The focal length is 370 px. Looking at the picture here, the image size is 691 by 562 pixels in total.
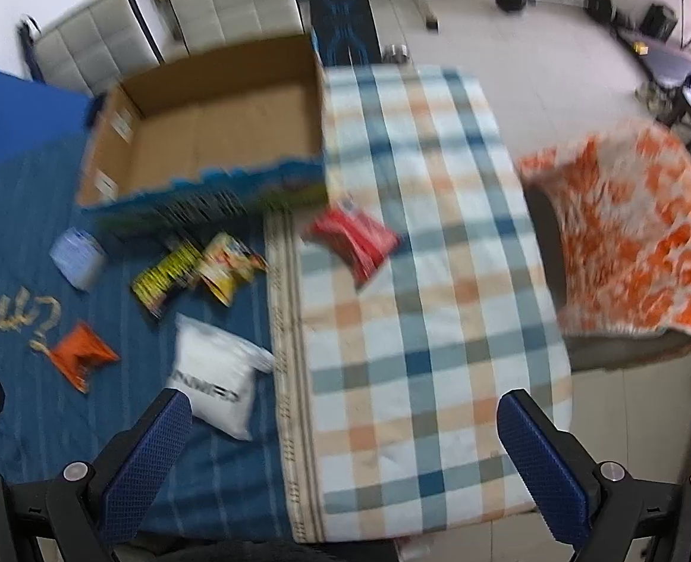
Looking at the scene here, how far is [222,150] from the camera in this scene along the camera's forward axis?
1.662 ft

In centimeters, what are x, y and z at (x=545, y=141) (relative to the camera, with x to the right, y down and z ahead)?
(85.6, -60.0, 131.9)

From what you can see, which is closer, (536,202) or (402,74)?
(402,74)

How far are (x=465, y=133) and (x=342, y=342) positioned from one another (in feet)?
1.15

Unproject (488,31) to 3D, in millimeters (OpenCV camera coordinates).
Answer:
(790, -1385, 1569)

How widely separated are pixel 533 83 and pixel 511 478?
1.77m

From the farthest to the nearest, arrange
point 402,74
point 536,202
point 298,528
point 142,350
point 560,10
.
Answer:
point 560,10 → point 536,202 → point 402,74 → point 142,350 → point 298,528

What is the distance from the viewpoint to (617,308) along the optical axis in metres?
0.44

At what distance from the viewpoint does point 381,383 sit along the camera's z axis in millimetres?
403

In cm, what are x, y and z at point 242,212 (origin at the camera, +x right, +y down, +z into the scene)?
(-13.9, -9.2, 47.7)

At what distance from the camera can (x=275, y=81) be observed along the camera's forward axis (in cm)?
53.9

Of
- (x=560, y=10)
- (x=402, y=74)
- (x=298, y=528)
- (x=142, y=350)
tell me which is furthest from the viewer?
(x=560, y=10)

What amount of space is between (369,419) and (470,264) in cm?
22.0

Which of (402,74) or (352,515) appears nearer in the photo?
(352,515)

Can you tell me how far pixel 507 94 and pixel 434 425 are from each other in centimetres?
157.9

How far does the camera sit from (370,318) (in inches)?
16.73

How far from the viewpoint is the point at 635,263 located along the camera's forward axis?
413mm

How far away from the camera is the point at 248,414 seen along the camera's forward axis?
0.40 metres

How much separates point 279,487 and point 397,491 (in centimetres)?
13.6

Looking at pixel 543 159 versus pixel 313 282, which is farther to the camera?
pixel 543 159

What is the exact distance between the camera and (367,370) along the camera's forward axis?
16.06 inches

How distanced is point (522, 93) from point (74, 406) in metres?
1.90

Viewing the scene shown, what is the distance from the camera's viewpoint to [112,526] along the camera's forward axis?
0.06 metres
